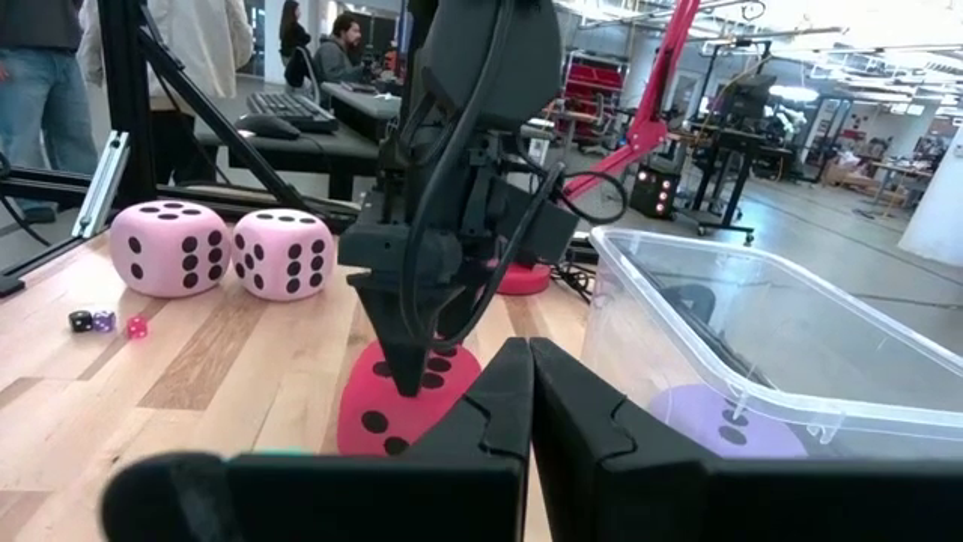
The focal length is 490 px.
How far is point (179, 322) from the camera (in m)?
0.454
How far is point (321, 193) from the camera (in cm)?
103.6
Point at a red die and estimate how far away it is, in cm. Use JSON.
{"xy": [136, 322], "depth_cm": 42.2}
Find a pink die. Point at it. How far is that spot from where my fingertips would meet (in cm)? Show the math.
Where the fingertips would meet: at (530, 356), depth ≈ 10.9 cm
Pink die: at (169, 234), depth ≈ 45.8 cm
Forward = object depth - fingertip depth = 45.8 - 10.9 = 34.9 cm
Right of the fingertips ≈ -30.4 cm
Down from the fingertips ≈ -5.5 cm
Straight-line distance = √(forward² + right² + down²) = √(34.9² + (-30.4)² + (-5.5)²) = 46.6 cm
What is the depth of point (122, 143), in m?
0.636
